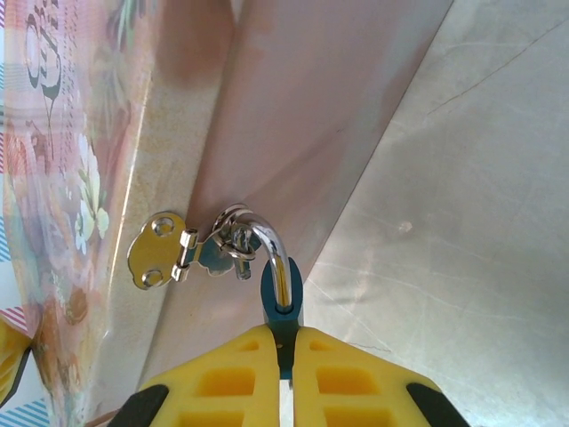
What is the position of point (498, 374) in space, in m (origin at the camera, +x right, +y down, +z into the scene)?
(0.063, 0.046, 0.100)

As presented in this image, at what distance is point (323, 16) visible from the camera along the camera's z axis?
7.8 centimetres

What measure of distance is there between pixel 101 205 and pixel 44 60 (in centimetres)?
7.5

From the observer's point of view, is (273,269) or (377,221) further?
(377,221)

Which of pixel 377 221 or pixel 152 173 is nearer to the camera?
pixel 152 173

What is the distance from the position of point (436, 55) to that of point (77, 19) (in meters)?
0.102

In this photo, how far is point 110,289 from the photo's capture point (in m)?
0.082

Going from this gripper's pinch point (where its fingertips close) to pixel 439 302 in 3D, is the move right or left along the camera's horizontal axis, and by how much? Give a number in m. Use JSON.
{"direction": "right", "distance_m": 0.049}

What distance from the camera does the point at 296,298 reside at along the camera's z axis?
0.295 feet

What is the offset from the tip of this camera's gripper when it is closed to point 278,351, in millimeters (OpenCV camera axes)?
(-2, -3, -11)

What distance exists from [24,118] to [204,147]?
0.127 meters

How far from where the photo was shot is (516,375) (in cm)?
9.7

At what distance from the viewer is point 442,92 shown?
0.352ft

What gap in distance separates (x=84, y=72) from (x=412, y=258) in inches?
4.34

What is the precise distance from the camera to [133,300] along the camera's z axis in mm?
88

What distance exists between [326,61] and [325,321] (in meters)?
0.102

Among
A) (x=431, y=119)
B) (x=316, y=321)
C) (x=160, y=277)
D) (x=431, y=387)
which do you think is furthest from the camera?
(x=316, y=321)

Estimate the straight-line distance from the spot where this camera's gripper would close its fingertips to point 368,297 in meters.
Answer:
0.049

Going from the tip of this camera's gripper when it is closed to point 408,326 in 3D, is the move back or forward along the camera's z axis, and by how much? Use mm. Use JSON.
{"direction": "forward", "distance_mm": 26}

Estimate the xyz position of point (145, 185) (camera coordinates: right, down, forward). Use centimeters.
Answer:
(-2.8, -0.6, 7.2)

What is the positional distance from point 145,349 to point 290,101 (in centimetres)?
8.2

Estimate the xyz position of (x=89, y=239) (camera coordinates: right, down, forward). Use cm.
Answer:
(-5.0, 0.7, 9.1)

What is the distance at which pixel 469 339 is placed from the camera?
105mm

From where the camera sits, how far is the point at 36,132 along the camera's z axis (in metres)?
0.137

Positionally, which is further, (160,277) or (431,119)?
(431,119)

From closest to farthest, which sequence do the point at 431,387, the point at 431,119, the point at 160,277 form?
1. the point at 431,387
2. the point at 160,277
3. the point at 431,119

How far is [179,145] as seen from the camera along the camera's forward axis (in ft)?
0.233
